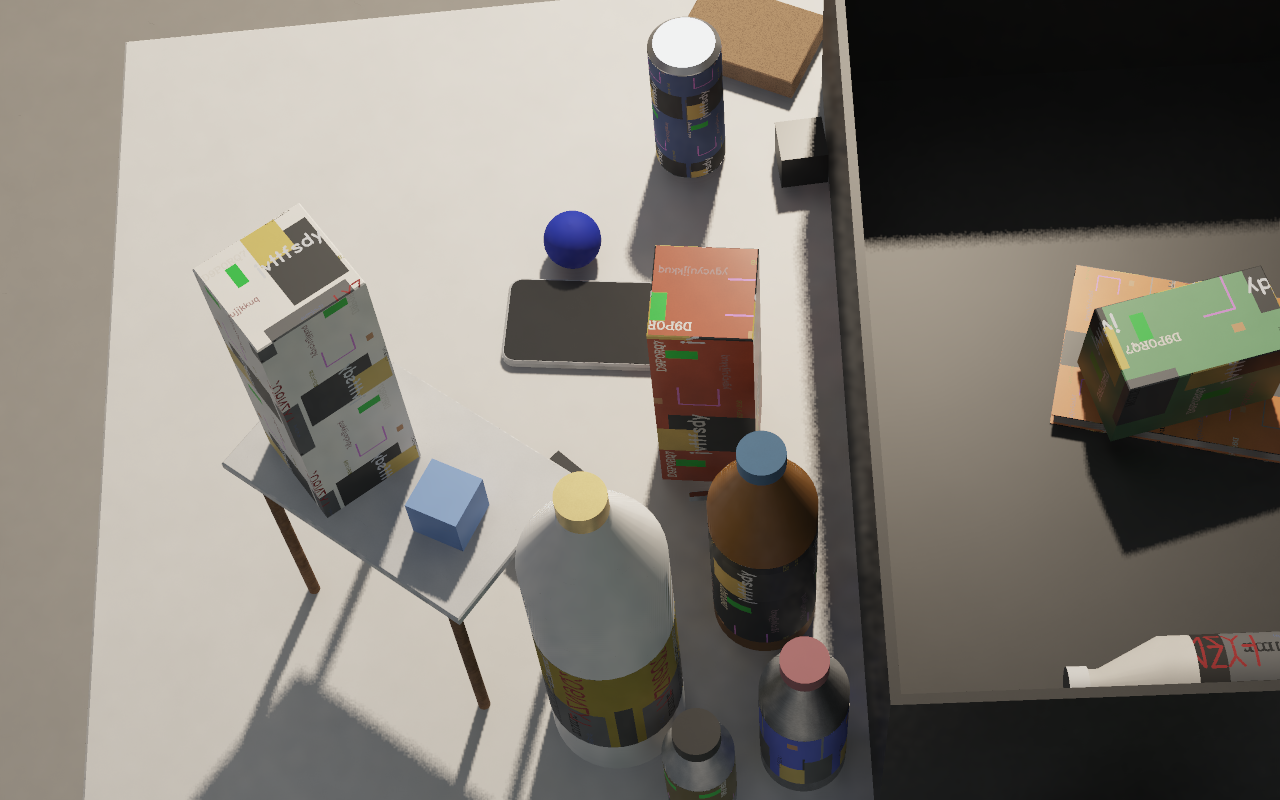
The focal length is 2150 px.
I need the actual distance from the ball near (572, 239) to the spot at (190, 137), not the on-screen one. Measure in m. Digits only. 0.34
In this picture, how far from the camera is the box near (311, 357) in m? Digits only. 1.16
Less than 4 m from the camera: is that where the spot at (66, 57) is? Yes
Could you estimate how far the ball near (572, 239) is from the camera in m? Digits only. 1.56
